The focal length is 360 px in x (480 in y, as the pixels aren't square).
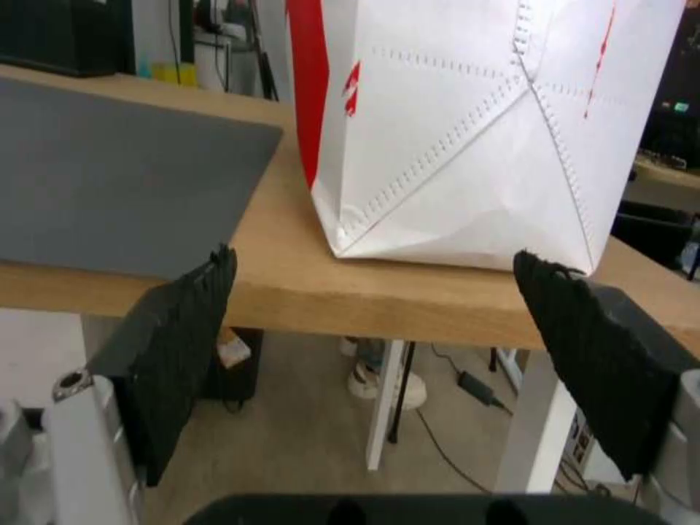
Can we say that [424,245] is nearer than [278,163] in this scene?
Yes

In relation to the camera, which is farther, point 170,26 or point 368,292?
point 170,26

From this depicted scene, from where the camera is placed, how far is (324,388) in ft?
4.257

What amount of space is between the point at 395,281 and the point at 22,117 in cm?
40.5

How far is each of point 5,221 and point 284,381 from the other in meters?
1.132

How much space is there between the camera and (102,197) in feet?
0.804

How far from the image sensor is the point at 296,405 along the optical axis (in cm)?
121.2

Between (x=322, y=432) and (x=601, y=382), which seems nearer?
(x=601, y=382)

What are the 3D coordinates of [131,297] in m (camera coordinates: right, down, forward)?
(-0.114, 0.014, 0.183)

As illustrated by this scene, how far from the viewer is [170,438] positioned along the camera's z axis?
0.279ft

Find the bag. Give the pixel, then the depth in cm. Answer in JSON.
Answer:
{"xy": [467, 131], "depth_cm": 20.4}

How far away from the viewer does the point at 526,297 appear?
120 millimetres

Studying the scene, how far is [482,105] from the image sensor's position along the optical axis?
0.662 feet

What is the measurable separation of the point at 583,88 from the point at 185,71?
3.480ft

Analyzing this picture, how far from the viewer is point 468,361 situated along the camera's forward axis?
158.7cm

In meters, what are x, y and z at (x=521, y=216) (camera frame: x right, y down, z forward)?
(0.106, -0.021, 0.221)

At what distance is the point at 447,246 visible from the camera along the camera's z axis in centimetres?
21.9

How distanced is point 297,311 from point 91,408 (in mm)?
127
